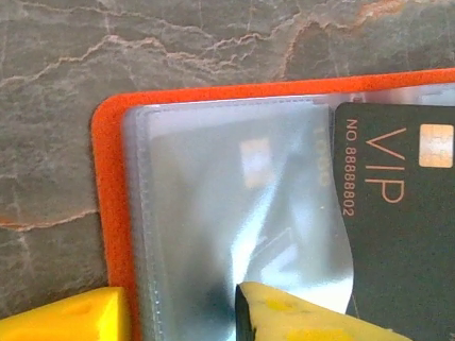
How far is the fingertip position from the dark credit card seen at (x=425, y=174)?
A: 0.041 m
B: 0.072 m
B

